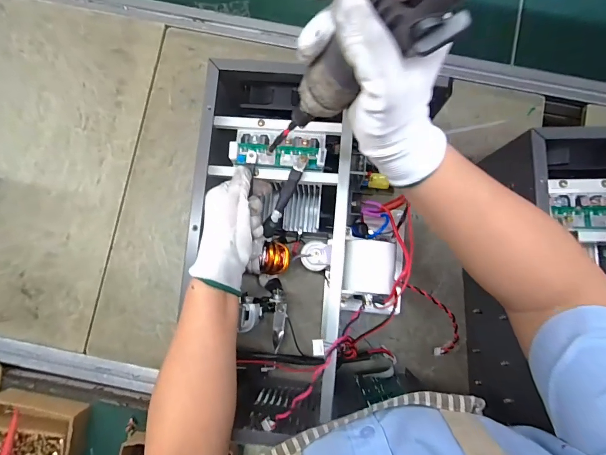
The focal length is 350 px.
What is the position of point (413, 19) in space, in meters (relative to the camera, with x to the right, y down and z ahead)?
(0.057, -0.108, 0.186)

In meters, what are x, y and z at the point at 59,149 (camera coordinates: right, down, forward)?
(-0.433, -0.137, 0.620)

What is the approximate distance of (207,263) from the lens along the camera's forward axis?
36.2 cm

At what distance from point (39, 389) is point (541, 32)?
119.8cm

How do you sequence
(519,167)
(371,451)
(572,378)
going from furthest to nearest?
(519,167) > (371,451) > (572,378)

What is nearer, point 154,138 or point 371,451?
point 371,451

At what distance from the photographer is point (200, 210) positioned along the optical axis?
0.40 metres

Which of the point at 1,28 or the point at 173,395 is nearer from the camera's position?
the point at 173,395

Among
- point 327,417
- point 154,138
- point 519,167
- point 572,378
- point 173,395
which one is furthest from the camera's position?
point 154,138

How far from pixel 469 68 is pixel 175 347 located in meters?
0.76

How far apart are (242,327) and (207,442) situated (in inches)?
7.27

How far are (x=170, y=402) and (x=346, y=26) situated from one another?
1.071ft

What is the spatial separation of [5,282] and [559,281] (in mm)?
778

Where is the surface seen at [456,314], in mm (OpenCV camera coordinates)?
(261, 149, 588)

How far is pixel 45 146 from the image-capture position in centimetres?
62.0

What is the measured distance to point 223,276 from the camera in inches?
14.21

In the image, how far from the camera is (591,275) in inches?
10.96

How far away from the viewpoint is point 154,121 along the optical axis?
24.64 inches

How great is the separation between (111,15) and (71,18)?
0.07 m

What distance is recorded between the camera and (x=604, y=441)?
21.9cm

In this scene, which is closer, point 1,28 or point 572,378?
point 572,378

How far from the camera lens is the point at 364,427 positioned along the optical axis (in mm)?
300

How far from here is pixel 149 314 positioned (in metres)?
0.59
